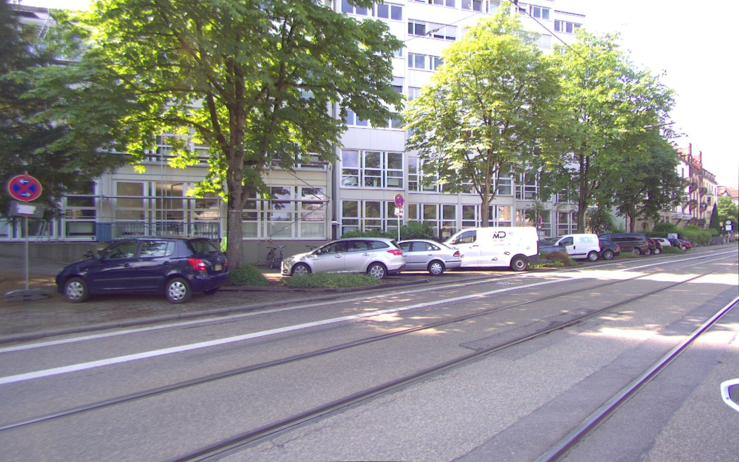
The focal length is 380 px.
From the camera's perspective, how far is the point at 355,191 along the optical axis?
29160 millimetres

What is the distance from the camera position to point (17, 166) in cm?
1032

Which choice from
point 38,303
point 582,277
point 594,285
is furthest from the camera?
point 582,277

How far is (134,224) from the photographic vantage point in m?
20.2

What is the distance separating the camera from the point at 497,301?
27.1 feet

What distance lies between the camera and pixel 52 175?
930 centimetres

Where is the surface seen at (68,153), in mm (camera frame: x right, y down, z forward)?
(-8748, -2223, 10912)

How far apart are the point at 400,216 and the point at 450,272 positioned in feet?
46.0

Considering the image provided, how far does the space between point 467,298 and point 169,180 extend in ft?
67.2

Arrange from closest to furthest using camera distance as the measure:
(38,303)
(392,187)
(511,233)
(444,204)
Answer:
(38,303)
(511,233)
(392,187)
(444,204)

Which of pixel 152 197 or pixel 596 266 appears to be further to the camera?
pixel 152 197

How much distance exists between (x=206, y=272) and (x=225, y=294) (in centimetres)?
66

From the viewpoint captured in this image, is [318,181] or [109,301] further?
[318,181]

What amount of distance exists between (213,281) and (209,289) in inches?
8.1

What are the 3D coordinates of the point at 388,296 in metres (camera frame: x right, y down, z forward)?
(0.39, 1.47, 9.21)

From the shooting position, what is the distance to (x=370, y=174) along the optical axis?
97.1 feet

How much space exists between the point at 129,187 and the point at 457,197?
24273mm

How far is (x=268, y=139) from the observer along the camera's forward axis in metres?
10.7

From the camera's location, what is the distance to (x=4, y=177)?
10.3 metres

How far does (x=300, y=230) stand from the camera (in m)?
21.4

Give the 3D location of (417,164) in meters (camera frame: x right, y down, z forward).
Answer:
(4.41, -6.61, 37.37)

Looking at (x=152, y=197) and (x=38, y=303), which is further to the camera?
(x=152, y=197)

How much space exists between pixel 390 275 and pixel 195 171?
527 inches
